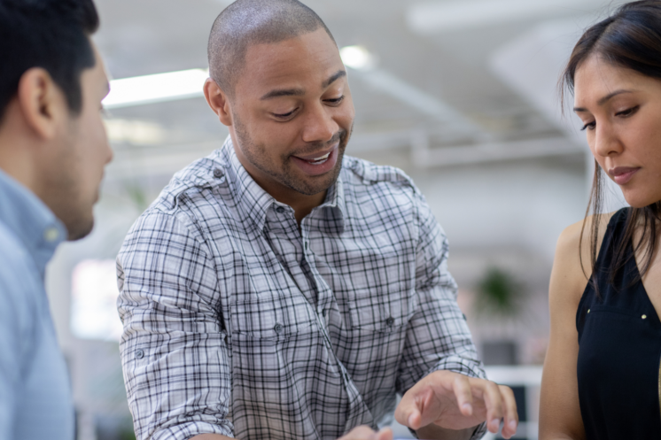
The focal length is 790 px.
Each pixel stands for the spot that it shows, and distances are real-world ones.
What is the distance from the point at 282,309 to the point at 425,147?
29.7 ft

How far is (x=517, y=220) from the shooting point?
10.1 meters

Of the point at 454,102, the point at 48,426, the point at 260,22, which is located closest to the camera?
the point at 48,426

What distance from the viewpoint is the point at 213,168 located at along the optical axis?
1.78 m

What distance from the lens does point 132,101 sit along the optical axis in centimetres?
707

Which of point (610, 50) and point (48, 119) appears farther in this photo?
point (610, 50)

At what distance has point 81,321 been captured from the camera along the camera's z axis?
12077 millimetres

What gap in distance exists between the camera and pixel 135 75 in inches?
278

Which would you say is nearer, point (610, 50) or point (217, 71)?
point (610, 50)

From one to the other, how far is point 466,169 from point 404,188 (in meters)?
9.15

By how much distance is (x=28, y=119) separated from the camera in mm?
955

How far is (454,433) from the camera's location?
1.69m

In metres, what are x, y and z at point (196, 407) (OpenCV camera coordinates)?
(-0.24, 0.34, 1.43)

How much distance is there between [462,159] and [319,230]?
30.3ft

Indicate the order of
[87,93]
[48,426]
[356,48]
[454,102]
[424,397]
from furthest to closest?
1. [454,102]
2. [356,48]
3. [424,397]
4. [87,93]
5. [48,426]

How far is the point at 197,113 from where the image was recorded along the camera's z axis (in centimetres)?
940

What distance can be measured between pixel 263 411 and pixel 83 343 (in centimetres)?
1157

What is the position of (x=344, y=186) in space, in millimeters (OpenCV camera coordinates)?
(32, -81, 1889)

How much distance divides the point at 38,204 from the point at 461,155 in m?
9.86

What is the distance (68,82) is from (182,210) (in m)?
0.64

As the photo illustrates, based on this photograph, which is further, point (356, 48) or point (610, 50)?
point (356, 48)

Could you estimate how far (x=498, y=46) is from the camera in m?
7.10

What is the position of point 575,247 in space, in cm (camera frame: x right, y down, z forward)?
(52, 6, 169)
